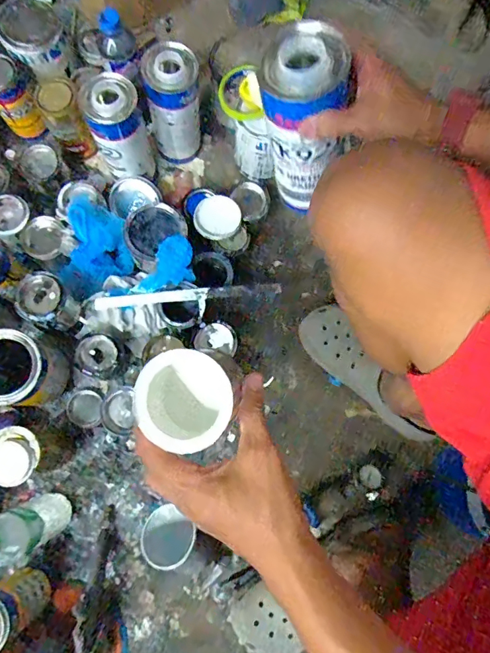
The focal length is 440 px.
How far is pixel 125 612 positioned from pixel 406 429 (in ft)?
1.718

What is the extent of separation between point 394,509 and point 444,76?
3.200 ft

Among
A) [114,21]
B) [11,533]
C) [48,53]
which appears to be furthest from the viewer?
[48,53]

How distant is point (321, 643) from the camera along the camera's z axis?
0.284 metres

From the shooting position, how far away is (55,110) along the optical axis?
723 mm

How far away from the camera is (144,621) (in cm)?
68.1

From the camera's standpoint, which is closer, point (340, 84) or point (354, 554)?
point (340, 84)

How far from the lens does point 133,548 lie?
2.294 feet

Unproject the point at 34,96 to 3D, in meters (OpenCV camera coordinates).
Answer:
(-0.342, -0.375, 0.712)

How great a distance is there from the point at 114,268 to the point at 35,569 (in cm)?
47.8

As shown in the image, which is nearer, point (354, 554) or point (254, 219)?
point (354, 554)

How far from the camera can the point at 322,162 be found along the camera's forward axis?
1.530 feet

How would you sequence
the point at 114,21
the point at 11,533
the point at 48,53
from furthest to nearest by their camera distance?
the point at 48,53
the point at 114,21
the point at 11,533

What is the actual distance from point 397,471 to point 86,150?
2.514ft

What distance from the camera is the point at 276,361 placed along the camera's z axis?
77.6 centimetres

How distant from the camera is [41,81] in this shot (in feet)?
2.372

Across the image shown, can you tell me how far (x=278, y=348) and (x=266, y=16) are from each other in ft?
2.210

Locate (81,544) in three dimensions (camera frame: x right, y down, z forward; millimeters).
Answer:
(-261, 348, 703)

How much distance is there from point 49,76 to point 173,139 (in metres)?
0.225

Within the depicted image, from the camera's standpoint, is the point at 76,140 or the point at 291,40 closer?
the point at 291,40

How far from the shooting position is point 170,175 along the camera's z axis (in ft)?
2.707

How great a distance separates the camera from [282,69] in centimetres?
38.1

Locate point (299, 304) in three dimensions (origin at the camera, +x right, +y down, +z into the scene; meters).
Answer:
(0.098, -0.040, 0.791)
